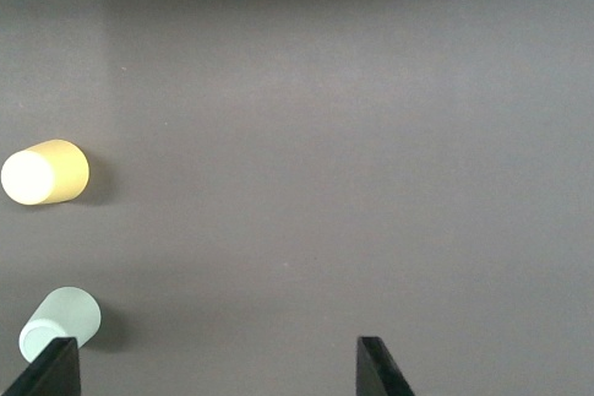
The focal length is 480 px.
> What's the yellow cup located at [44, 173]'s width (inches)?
2.5
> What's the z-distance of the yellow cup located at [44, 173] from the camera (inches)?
19.3
